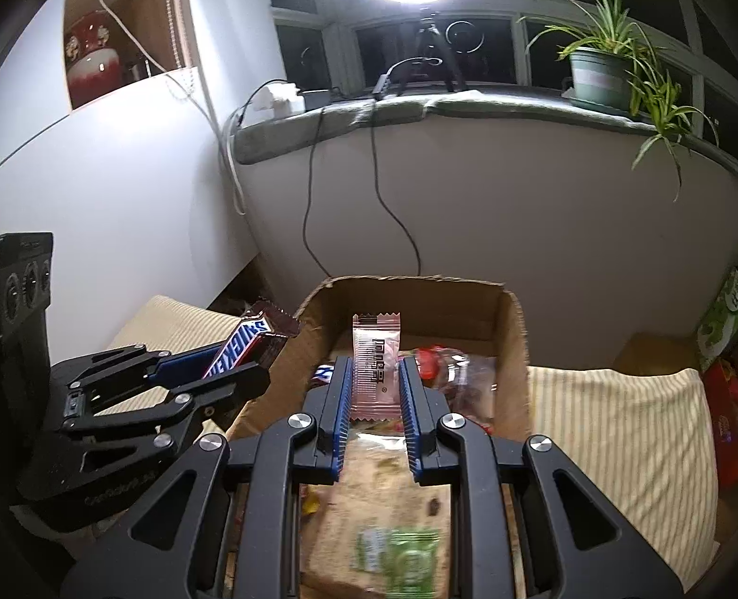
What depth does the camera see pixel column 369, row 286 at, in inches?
10.2 in.
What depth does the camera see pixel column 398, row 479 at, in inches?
5.9 in.
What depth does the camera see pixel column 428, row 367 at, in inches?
8.5 in.
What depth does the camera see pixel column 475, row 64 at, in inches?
31.9 in.
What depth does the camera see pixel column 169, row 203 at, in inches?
18.2 in.
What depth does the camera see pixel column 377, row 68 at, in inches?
37.7 in.
